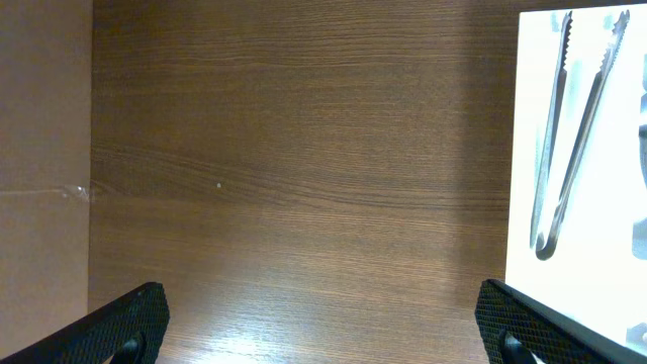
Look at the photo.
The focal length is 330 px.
The left-right offset of the tray near 554,285 with respect to the end effector is 0.238 meters to the right.
The distance from the camera to the tray near 554,285 comes out to 0.337 meters.
